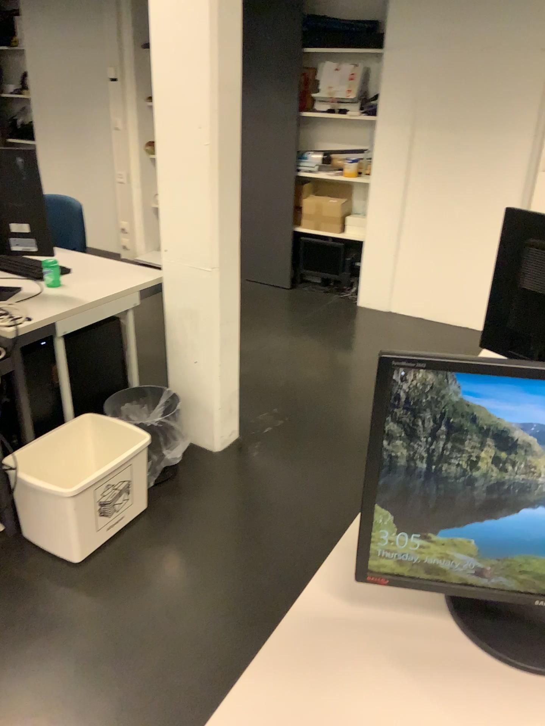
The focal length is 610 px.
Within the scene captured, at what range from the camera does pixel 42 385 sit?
216cm

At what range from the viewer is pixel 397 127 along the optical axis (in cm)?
382

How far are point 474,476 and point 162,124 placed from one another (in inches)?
68.5

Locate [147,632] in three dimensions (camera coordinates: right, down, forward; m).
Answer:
(-0.36, 0.81, 1.76)

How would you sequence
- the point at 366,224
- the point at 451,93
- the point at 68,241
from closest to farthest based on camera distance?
1. the point at 68,241
2. the point at 451,93
3. the point at 366,224

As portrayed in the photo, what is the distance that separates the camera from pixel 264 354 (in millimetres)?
3551

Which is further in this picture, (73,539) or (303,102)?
(303,102)

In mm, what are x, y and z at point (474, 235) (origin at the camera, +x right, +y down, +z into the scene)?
(1282, -758, 3828)

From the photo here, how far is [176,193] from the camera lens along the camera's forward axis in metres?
2.18

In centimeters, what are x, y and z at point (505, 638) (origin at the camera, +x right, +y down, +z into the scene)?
(34, 42, 89)

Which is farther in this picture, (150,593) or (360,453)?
(360,453)

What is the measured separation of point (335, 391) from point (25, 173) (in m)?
1.79

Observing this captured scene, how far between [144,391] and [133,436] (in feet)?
0.77

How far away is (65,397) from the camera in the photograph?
2.22 meters

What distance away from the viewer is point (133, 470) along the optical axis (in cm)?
214

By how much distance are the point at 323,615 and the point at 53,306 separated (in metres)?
1.53

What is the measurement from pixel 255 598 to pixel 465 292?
9.00ft

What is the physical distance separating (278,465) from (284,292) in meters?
2.32

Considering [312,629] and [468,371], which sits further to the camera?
[312,629]

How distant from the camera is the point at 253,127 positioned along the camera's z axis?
4.40m

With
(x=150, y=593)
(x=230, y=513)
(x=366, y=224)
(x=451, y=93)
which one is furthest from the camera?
(x=366, y=224)

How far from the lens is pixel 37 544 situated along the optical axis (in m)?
2.04

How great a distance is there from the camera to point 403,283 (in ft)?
13.7
